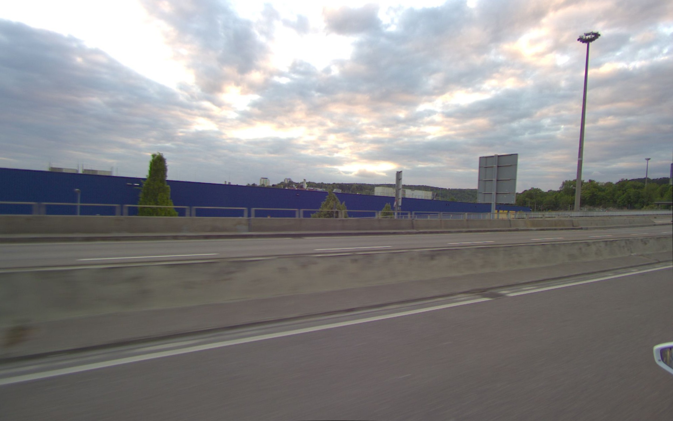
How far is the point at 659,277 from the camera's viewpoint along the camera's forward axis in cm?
862

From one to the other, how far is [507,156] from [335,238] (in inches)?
686

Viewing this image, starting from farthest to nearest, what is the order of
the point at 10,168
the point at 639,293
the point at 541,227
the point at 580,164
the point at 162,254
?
the point at 580,164 > the point at 10,168 > the point at 541,227 > the point at 162,254 > the point at 639,293

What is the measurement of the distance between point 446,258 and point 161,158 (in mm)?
44485

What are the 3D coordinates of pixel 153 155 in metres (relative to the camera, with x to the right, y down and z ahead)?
(-23.30, -6.86, 43.17)

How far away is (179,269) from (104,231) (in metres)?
9.47

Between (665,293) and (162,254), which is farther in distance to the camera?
(162,254)

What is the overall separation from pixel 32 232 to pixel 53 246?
1954mm

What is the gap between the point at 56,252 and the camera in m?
8.85

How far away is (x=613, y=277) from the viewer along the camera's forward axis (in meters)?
8.50

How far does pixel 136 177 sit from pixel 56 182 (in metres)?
8.17

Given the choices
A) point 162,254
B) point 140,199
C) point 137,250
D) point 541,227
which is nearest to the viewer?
point 162,254

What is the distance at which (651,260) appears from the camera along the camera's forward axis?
1128 cm

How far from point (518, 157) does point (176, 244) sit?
23.5 m

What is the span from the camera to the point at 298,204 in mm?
59649

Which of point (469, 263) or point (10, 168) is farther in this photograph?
point (10, 168)

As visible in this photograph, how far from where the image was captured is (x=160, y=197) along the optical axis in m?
42.6

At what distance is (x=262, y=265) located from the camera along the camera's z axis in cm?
527

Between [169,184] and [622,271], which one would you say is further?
[169,184]

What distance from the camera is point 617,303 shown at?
19.8 feet

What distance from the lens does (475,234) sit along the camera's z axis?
1953 centimetres

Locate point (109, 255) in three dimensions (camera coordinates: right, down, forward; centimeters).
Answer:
(-566, 101, 851)

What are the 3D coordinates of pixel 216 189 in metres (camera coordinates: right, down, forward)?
(-18.19, -3.31, 51.34)
